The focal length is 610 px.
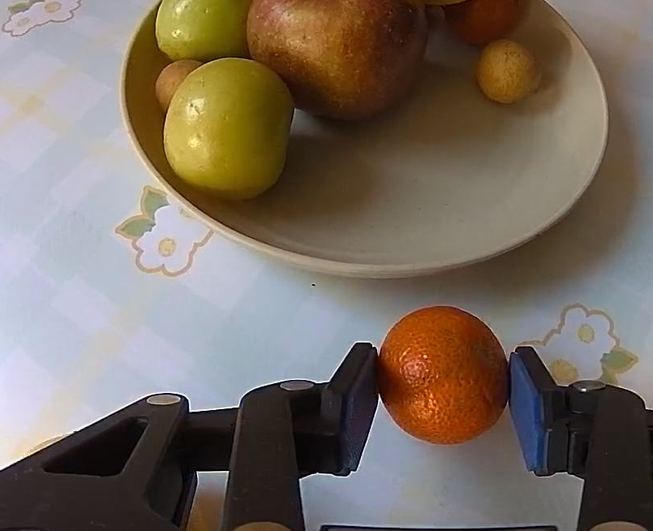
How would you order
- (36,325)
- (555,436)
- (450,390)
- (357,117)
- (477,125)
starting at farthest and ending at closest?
(477,125), (357,117), (36,325), (450,390), (555,436)

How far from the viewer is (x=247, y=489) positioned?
7.5 centimetres

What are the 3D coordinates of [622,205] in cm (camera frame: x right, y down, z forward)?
(12.3, -2.4, 23.1)

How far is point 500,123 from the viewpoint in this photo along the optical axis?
9.54 inches

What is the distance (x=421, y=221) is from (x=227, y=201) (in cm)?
6.9

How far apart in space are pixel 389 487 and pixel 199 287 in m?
0.090

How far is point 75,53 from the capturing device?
0.856 ft

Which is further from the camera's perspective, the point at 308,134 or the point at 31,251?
the point at 308,134

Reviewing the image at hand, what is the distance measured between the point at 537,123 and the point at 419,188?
64 millimetres

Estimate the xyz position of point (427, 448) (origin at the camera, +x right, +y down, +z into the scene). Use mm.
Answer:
(30, 57, 181)

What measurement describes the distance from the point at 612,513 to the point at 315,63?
169 millimetres

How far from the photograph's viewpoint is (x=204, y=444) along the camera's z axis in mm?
99

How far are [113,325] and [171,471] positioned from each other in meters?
0.122

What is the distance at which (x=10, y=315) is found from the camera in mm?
195

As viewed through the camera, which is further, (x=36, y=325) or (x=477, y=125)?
(x=477, y=125)

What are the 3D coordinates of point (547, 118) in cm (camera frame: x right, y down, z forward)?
(9.3, -6.2, 24.0)

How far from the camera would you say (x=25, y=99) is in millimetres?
245

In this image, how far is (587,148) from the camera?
216 mm

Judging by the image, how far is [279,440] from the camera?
0.088 metres

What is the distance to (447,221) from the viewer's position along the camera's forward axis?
8.51 inches

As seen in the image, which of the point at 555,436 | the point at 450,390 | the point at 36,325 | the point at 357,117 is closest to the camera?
the point at 555,436

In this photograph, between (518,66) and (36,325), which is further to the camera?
(518,66)

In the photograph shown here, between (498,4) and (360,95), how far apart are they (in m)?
0.093
